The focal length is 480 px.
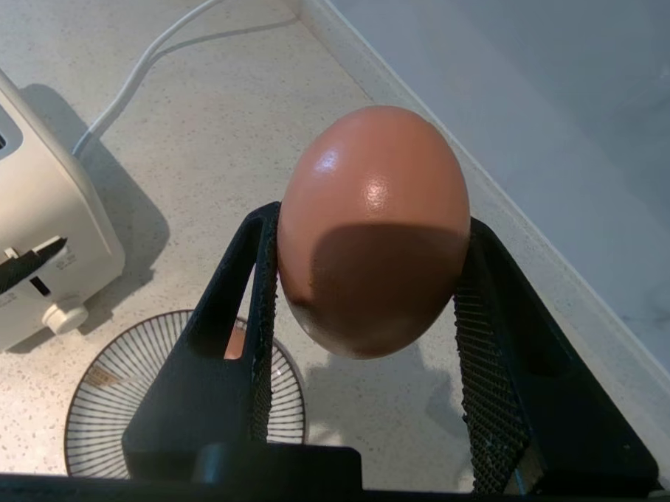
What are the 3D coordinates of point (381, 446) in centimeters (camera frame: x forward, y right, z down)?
(39.2, 3.8, 16.0)

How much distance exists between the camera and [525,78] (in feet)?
1.462

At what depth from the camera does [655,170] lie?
40.1 centimetres

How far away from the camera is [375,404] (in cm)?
40.6

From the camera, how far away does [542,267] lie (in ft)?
1.669

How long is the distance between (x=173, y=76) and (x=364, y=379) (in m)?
0.378

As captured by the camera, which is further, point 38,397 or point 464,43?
point 464,43

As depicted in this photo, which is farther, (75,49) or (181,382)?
(75,49)

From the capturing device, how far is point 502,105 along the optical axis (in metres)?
0.476

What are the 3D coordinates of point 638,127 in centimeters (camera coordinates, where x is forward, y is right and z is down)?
(39.4, 24.8, -10.2)

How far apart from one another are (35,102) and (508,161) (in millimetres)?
484

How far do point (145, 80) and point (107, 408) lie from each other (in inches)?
13.27

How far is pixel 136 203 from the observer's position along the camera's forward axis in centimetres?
44.4

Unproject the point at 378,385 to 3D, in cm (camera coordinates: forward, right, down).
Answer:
(41.4, 3.8, 11.6)

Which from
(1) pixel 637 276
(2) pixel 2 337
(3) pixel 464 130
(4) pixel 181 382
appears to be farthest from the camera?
(3) pixel 464 130

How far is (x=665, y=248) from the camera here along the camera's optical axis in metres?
0.426

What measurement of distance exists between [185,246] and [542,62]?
0.361m

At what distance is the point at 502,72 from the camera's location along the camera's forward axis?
460 millimetres

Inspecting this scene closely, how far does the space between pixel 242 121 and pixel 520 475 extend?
1.600 feet

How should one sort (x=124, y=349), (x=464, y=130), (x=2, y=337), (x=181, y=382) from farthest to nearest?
(x=464, y=130), (x=124, y=349), (x=2, y=337), (x=181, y=382)

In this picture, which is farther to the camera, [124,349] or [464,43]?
[464,43]

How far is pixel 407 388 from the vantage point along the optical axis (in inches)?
16.43

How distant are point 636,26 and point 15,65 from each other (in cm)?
56.6
